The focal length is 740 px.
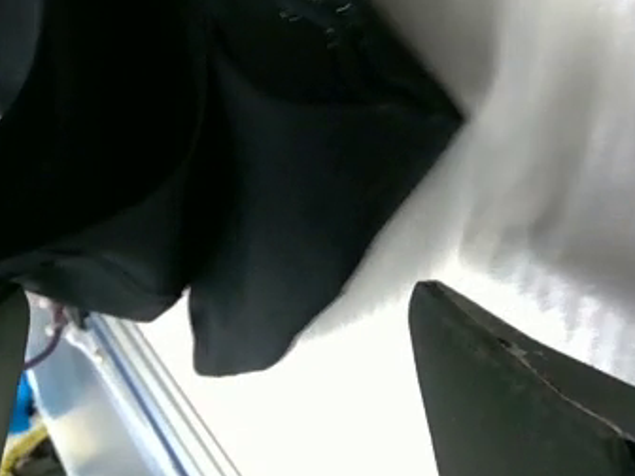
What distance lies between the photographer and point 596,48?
0.397ft

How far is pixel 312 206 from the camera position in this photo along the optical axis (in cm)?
16.2

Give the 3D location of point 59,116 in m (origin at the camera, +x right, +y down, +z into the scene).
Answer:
(-0.053, -0.025, 0.147)

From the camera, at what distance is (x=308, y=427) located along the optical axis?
269mm

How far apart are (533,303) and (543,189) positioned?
0.03m

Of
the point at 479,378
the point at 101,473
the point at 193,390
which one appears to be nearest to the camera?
the point at 479,378

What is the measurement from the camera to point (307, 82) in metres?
0.15

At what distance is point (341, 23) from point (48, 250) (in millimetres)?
77

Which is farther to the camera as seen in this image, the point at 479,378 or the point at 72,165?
the point at 72,165

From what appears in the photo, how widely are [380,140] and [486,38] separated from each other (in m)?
0.03

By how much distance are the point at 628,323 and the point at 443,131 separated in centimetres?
5.0

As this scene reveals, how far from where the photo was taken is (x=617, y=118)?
0.12m

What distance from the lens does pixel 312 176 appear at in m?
0.16

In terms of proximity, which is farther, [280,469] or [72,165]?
[280,469]

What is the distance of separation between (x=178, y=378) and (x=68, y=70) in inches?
10.72

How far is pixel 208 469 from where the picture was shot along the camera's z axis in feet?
1.30

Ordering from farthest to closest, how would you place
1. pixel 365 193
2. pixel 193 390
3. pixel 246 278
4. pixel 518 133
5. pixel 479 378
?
pixel 193 390
pixel 246 278
pixel 365 193
pixel 518 133
pixel 479 378

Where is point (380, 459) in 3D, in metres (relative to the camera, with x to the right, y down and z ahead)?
(0.019, 0.067, 0.231)

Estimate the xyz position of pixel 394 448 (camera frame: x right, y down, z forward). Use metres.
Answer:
(0.022, 0.061, 0.222)

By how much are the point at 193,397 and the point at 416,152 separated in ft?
0.86

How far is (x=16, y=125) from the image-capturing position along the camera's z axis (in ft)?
0.47

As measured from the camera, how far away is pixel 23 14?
14.8 cm
